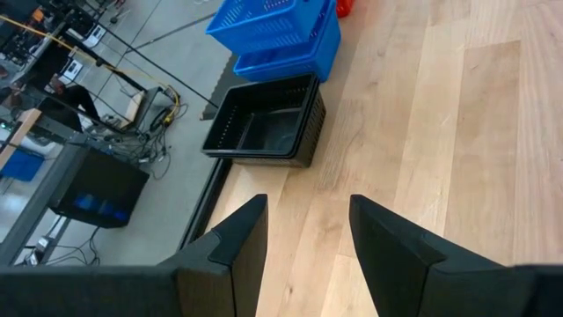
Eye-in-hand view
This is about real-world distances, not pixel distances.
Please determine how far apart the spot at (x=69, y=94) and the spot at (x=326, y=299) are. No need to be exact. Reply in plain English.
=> My estimate is 10 ft.
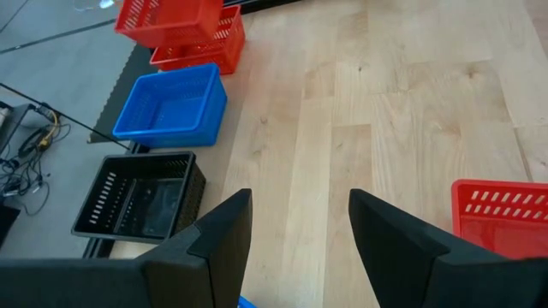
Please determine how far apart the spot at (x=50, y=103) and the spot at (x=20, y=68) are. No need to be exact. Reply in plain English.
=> My estimate is 4 ft.
